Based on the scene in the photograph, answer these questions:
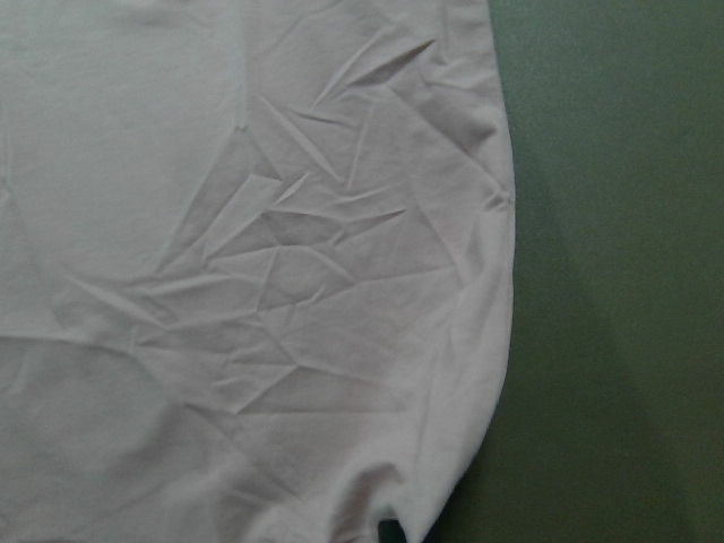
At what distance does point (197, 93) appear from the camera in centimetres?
23.5

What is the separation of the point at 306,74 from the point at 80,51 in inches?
4.32

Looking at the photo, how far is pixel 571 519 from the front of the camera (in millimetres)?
186

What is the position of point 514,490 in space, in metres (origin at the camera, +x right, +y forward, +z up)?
(0.055, 0.190, -0.080)

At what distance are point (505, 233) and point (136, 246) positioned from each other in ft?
0.509

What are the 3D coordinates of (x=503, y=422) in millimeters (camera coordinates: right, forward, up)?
(52, 195, -57)

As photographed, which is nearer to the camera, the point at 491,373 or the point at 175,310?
the point at 491,373

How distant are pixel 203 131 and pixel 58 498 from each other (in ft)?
0.539

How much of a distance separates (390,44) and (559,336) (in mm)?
140

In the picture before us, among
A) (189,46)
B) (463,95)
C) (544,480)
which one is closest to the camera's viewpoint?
(544,480)

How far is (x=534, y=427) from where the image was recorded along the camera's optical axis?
0.633 ft

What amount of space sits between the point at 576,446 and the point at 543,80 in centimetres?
14.4

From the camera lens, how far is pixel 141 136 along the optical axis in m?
0.234

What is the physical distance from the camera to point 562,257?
20.1 cm

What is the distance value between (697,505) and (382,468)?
0.362 feet

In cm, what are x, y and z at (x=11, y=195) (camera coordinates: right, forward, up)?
(-16.1, 23.8, 3.4)

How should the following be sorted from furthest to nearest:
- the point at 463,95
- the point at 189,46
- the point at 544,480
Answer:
the point at 189,46 > the point at 463,95 > the point at 544,480

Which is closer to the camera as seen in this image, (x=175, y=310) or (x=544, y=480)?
(x=544, y=480)

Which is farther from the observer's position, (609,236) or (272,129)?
(272,129)

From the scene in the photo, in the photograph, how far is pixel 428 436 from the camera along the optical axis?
19.4 cm

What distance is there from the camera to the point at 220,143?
0.229m

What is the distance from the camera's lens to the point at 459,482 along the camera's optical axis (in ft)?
0.633

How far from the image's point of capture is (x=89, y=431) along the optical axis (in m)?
0.215
